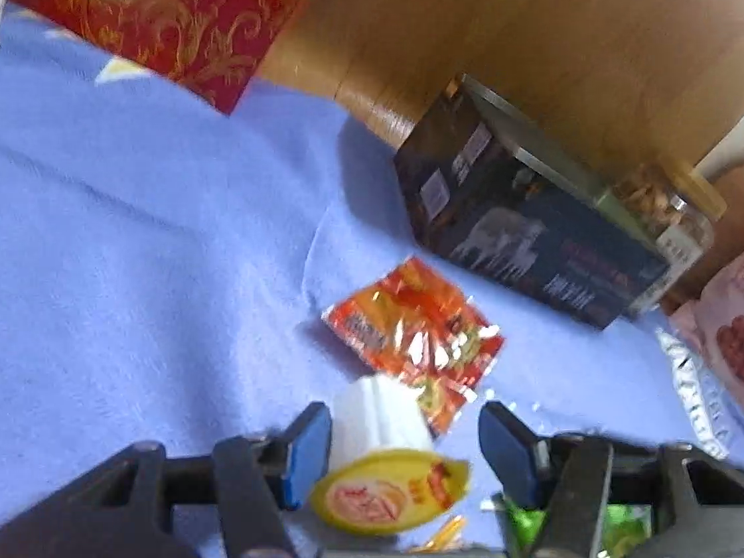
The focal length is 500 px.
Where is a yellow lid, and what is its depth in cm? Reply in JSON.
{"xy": [381, 460], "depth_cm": 12.2}
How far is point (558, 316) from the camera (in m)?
0.362
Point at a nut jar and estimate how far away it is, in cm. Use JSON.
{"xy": [666, 202], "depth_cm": 40.3}
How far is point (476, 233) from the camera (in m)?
0.300
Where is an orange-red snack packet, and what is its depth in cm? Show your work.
Location: (414, 331)
Edges: (370, 284), (475, 390)
Apparent span = √((475 − 370)² + (390 − 284)²) = 149 px
Actual span ≈ 7.0 cm
Distance from the camera = focal length × actual span ÷ apparent span = 500 × 7.0 ÷ 149 = 23.5 cm
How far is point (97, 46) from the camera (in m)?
0.226
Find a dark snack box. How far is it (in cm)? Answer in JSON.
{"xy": [527, 235], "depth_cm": 30.9}
